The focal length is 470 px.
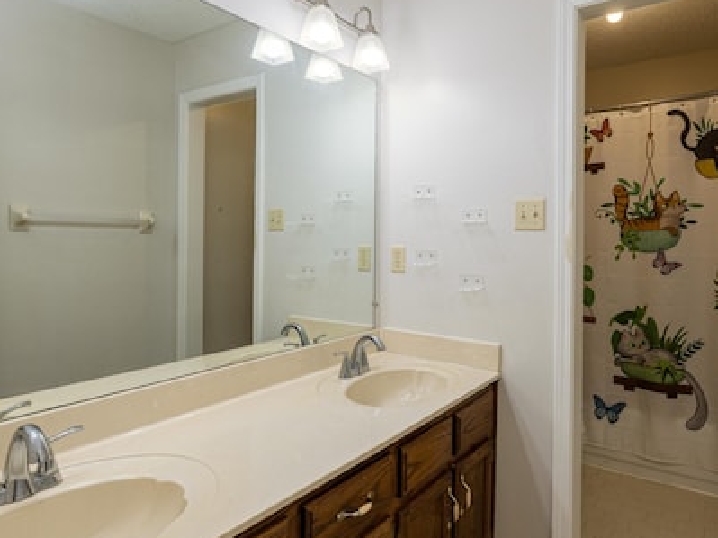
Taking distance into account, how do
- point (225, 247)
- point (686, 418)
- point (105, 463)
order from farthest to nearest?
point (686, 418)
point (225, 247)
point (105, 463)

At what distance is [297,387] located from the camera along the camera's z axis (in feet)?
5.30

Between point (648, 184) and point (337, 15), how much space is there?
1.85 metres

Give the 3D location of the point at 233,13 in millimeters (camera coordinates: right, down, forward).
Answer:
(-382, -793, 1449)

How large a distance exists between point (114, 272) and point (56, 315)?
16 cm

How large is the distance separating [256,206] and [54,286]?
0.65m

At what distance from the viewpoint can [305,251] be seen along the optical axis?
1844 millimetres

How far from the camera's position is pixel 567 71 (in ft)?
4.95

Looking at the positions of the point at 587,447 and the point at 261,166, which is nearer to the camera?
the point at 261,166

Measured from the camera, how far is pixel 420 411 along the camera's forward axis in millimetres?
1362

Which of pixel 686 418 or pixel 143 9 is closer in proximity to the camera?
pixel 143 9

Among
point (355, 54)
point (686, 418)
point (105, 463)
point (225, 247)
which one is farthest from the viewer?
point (686, 418)

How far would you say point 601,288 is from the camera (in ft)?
8.44

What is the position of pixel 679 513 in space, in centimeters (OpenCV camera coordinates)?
(152, 115, 215)

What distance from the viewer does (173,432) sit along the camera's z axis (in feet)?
4.13

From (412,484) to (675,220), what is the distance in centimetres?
203

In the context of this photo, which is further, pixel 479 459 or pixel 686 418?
pixel 686 418

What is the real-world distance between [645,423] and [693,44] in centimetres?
219

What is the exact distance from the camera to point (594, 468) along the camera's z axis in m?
2.61

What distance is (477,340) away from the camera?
1.79 meters

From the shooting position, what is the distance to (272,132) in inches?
66.1

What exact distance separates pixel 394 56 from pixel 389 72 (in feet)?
0.23

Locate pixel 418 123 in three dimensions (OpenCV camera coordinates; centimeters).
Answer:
(25, -61, 189)
